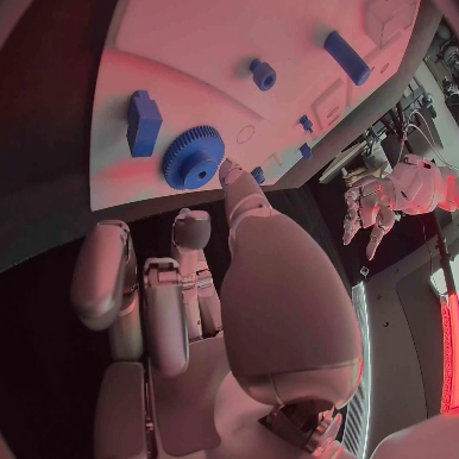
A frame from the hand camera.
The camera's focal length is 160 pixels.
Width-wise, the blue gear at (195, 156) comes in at 6 centimetres.
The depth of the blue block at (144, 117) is 6 centimetres.
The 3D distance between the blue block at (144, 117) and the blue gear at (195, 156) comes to 7 centimetres.
